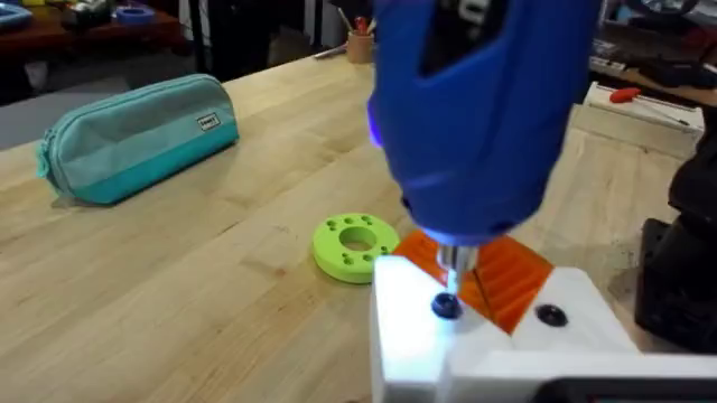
pixel of the teal pouch: (141,133)
lime-green disc (x, y): (355,246)
